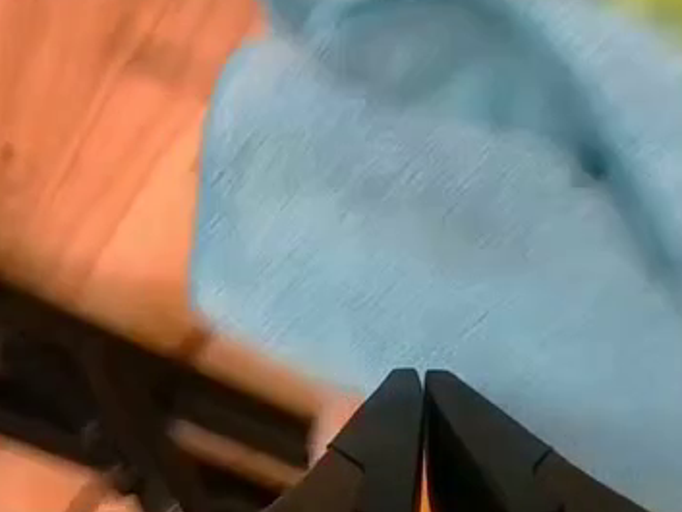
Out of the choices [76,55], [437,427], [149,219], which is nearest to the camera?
[437,427]

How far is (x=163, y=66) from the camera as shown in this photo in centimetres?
21.5

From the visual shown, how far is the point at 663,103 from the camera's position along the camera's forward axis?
142 millimetres

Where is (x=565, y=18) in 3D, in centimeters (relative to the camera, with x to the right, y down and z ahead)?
(5.2, -5.5, 14.4)

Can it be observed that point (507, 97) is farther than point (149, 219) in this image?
No

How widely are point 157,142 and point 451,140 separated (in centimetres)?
12.1

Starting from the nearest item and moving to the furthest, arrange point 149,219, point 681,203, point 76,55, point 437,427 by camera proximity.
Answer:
point 437,427
point 681,203
point 76,55
point 149,219

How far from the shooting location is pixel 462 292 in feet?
0.494

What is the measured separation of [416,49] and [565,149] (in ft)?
0.148

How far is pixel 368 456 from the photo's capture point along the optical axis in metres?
0.071

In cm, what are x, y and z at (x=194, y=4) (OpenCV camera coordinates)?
(-4.6, -7.9, 20.4)

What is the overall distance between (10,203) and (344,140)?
0.156 meters

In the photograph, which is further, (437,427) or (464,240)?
(464,240)

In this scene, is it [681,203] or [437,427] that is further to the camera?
[681,203]

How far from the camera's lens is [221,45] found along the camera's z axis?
0.691 feet

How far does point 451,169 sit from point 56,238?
17.1 cm

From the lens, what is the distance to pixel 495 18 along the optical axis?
0.501 ft

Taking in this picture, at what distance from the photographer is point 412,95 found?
15.6 cm

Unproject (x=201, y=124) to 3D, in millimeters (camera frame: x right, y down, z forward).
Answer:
(-48, -46, 224)

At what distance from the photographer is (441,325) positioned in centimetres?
15.1

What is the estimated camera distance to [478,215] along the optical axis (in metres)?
0.151

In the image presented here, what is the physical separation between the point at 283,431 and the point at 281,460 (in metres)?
0.015

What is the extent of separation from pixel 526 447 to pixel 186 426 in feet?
0.768
